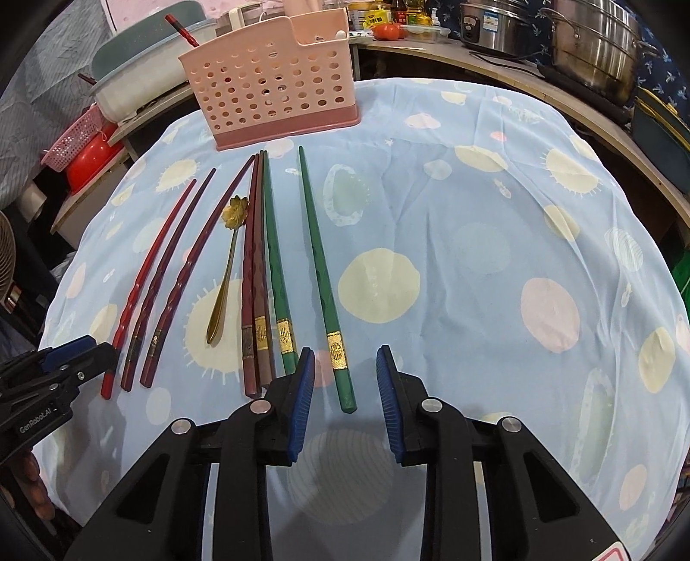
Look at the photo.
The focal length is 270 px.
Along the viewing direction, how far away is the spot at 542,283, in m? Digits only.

0.133

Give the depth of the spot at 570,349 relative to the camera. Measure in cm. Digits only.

11.0

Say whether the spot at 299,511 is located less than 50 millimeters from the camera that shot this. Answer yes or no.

No.

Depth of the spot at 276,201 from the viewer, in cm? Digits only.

20.0

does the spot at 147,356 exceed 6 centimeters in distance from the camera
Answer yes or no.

Yes.

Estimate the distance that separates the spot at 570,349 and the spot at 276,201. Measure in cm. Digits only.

22.9

